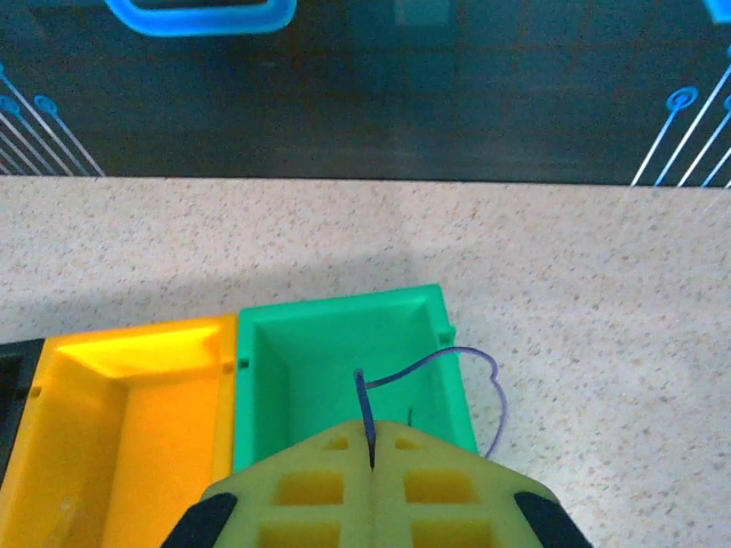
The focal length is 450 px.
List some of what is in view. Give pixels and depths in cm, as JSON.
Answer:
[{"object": "green plastic bin", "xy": [344, 306], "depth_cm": 25.9}]

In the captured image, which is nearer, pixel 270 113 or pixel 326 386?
pixel 326 386

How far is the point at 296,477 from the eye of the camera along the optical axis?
7.1 cm

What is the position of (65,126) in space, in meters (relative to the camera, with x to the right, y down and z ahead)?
(-0.271, -0.137, 0.398)

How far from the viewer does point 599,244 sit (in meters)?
0.353

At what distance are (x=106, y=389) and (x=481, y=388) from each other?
0.255m

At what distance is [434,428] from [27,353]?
253mm

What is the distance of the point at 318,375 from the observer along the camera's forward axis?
0.311m

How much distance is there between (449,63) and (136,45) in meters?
0.225

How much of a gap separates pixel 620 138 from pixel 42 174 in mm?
545

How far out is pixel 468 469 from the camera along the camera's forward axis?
0.069 meters

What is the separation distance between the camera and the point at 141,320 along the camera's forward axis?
0.361m

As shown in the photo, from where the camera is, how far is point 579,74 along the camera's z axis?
0.986 feet

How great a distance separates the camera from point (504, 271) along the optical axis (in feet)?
1.147

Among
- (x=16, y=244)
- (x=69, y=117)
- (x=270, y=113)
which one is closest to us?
(x=270, y=113)

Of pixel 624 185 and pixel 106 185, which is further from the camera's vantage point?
pixel 106 185

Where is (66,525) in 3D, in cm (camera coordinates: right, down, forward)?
(-17.0, 14.0, 25.1)

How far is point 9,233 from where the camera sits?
424 millimetres
